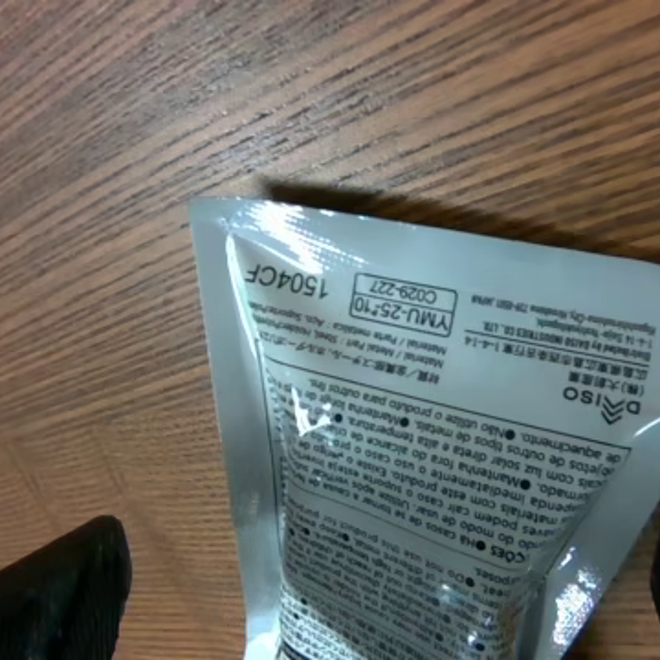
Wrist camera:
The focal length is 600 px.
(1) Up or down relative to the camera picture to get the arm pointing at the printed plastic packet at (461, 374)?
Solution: up
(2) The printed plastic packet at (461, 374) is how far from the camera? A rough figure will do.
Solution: about 3 inches
